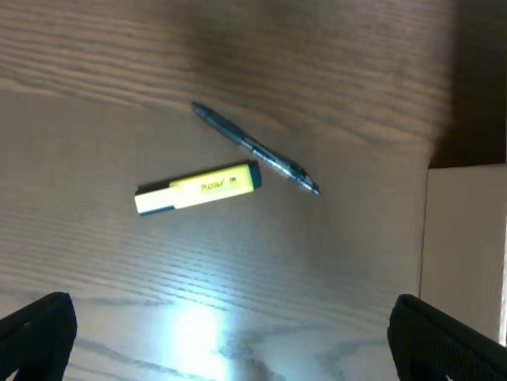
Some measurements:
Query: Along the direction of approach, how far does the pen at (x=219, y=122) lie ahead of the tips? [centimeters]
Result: ~24.3cm
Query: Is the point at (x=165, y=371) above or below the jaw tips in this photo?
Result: below
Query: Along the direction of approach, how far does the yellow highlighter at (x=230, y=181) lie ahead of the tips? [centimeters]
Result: ~21.6cm
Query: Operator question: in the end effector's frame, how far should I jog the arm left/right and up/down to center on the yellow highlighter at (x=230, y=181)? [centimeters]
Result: right 0.1cm / down 5.9cm
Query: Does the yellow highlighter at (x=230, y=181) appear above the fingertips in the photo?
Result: yes
